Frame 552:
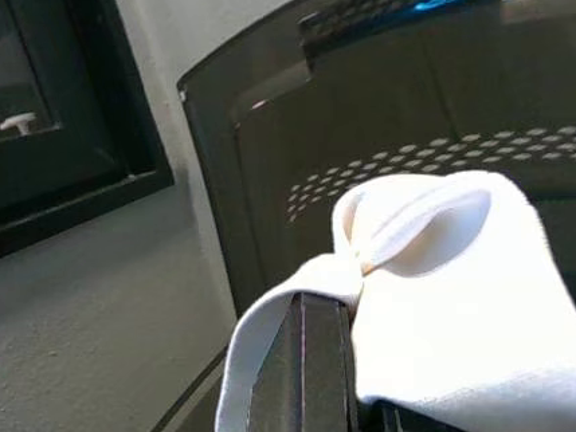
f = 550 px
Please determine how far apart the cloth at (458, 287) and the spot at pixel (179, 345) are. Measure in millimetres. about 647mm
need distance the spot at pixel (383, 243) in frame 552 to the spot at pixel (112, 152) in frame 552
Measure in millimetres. about 635mm
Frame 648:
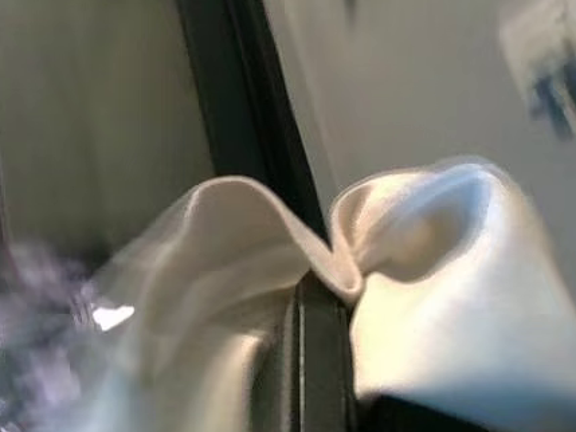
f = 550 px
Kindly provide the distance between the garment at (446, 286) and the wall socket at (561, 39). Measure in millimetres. about 470mm
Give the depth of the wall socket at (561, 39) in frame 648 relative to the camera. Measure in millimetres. about 459mm
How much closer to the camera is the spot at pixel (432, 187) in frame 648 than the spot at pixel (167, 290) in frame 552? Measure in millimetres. 592mm
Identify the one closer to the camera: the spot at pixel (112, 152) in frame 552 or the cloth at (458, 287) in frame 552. the cloth at (458, 287) in frame 552
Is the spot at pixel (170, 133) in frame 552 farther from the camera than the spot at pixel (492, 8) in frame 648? yes
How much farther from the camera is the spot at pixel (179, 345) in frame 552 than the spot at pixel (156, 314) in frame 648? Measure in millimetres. 596mm
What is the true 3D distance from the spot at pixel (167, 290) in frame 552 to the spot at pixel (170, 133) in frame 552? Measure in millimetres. about 196mm
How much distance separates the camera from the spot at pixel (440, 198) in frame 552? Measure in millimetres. about 84mm
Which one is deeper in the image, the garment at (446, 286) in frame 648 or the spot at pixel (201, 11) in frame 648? the spot at pixel (201, 11) in frame 648
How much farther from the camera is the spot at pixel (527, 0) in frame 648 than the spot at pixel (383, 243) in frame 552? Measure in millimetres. 390mm
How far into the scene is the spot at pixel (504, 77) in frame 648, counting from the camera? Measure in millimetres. about 505mm
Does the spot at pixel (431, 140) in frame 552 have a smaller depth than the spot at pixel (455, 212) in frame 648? no
